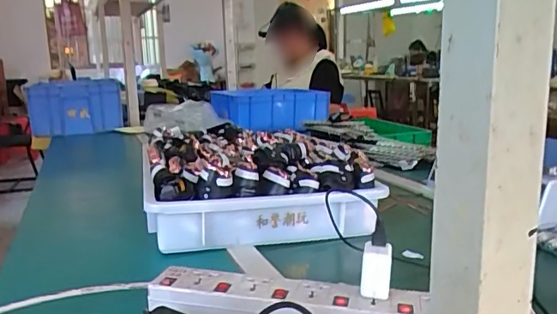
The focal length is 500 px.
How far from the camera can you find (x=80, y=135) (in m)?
2.29

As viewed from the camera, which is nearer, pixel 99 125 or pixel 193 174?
pixel 193 174

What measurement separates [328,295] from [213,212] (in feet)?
0.84

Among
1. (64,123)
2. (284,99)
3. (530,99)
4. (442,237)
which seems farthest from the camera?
(64,123)

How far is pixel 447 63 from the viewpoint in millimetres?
261

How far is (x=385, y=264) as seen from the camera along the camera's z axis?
1.628 ft

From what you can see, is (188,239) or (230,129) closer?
(188,239)

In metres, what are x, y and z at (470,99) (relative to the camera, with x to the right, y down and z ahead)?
(0.097, -0.029, 0.253)

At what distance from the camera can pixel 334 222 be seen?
2.522 ft

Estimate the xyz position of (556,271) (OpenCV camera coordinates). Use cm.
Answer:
(39.1, 16.1, 69.9)

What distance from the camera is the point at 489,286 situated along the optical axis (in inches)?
10.16

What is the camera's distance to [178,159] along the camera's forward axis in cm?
82.5

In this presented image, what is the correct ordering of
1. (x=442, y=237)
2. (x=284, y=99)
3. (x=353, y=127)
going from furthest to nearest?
(x=284, y=99)
(x=353, y=127)
(x=442, y=237)

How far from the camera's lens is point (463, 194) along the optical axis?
0.855 ft

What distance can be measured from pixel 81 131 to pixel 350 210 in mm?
1825

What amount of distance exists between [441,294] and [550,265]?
521 millimetres

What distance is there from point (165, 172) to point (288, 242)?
0.722 ft

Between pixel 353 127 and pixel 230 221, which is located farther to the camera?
pixel 353 127

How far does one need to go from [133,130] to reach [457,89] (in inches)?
84.51

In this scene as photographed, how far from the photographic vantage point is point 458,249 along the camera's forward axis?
268 mm

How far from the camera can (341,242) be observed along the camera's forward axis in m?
0.79

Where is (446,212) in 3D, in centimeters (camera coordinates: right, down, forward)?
(9.2, 3.0, 27.2)

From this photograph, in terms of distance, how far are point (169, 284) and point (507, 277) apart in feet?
1.23
